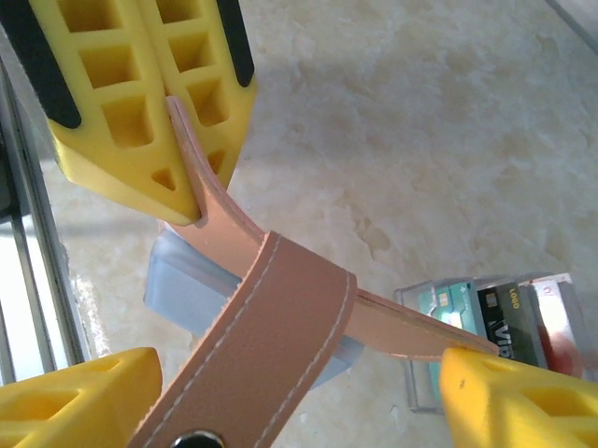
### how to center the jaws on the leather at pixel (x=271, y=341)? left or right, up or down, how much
left by 0.006 meters, up by 0.027 meters

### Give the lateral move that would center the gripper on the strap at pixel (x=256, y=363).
left by 0.008 meters

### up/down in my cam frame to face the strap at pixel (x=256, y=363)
up

